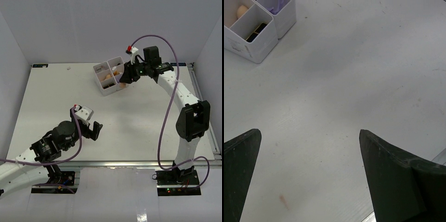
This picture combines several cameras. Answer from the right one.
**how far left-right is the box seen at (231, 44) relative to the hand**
Left 0.195 m

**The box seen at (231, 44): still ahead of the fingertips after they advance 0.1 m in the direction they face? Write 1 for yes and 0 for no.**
1

